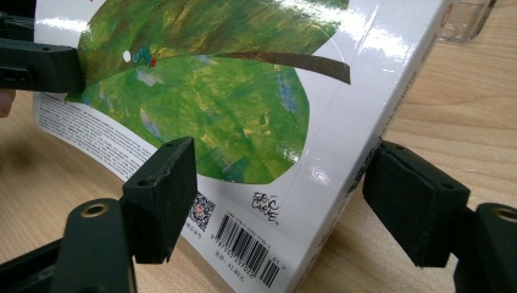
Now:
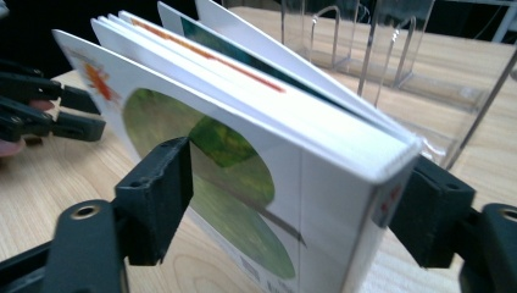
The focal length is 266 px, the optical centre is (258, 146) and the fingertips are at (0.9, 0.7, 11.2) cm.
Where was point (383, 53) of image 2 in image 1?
out of view
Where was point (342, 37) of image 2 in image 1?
out of view
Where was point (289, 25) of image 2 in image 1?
out of view
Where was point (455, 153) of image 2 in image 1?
[482, 17]
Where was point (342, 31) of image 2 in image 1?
out of view
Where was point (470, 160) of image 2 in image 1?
[501, 22]
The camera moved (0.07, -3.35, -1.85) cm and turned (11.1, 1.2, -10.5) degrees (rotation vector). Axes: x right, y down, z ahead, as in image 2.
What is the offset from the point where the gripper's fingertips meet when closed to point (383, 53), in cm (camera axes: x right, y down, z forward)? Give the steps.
Match in image 1: out of view, so can't triangulate
Depth by eye ≈ 21.3 cm
Right of the camera = (x − centre x) × depth ÷ focal length = (383 − 258) × 21.3 ÷ 266 = 10.0 cm
Down from the camera = (y − centre y) × depth ÷ focal length = (53 − 146) × 21.3 ÷ 266 = -7.4 cm
From the fingertips = (right, down, depth) − fingertips = (10.0, -7.4, 21.3) − (0.9, 0.7, 11.2) = (9.1, -8.1, 10.1) cm
Between the fingers? no
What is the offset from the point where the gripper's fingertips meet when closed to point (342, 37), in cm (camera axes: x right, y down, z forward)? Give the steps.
Match in image 1: out of view, so can't triangulate
Depth by eye ≈ 32.2 cm
Right of the camera = (x − centre x) × depth ÷ focal length = (342 − 258) × 32.2 ÷ 266 = 10.2 cm
Down from the camera = (y − centre y) × depth ÷ focal length = (37 − 146) × 32.2 ÷ 266 = -13.2 cm
From the fingertips = (right, down, depth) − fingertips = (10.2, -13.2, 32.2) − (0.9, 0.7, 11.2) = (9.3, -13.9, 21.0) cm
Between the fingers? no
